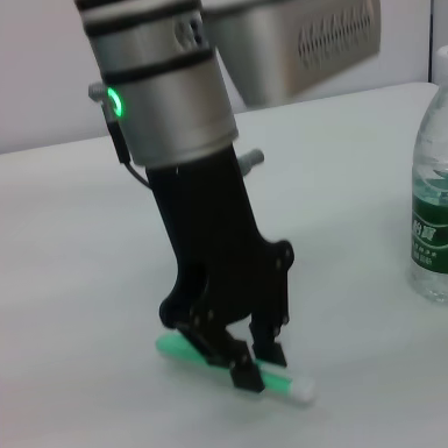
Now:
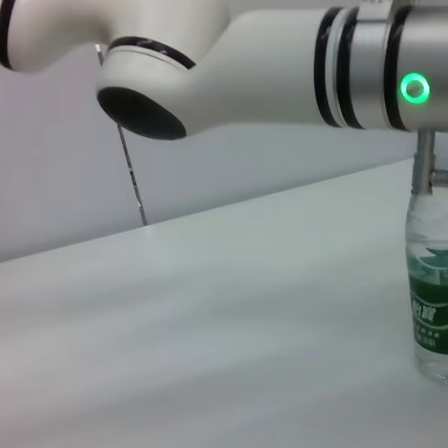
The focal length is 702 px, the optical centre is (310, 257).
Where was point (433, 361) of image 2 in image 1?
[427, 278]
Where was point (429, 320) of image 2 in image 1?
[429, 240]
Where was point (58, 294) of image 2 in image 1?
[58, 191]
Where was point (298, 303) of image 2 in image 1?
[297, 216]
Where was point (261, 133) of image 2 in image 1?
hidden
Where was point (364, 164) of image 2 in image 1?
[366, 84]
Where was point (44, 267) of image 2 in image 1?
[42, 162]
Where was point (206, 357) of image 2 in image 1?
hidden
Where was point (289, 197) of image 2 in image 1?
[289, 111]
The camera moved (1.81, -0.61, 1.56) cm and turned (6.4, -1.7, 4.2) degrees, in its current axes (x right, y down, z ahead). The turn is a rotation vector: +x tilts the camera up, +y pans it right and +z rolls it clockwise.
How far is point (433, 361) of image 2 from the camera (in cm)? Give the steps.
In image 1: (427, 278)
Lens distortion: small
Without the rotation = (427, 278) rotated by (-6.4, 1.7, -4.2) degrees = (454, 348)
Shift in x = 454 - 433 = 21 px
Pixels from centre = 454 - 310 = 144 px
Depth = (focal length * move right - pixels from centre * move ahead) / shift = (702 * 1.81 - 144 * 1.56) / 21 = (1270.62 - 224.64) / 21 = 1045.98 / 21 = 49.8 cm
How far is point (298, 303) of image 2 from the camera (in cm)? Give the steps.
In image 1: (297, 216)
Lens distortion: small
Without the rotation = (297, 216) rotated by (-6.4, 1.7, -4.2) degrees = (318, 295)
Shift in x = 318 - 298 = 20 px
Pixels from centre = 318 - 310 = 8 px
Depth = (focal length * move right - pixels from centre * move ahead) / shift = (702 * 1.81 - 8 * 1.56) / 20 = (1270.62 - 12.48) / 20 = 1258.14 / 20 = 62.9 cm
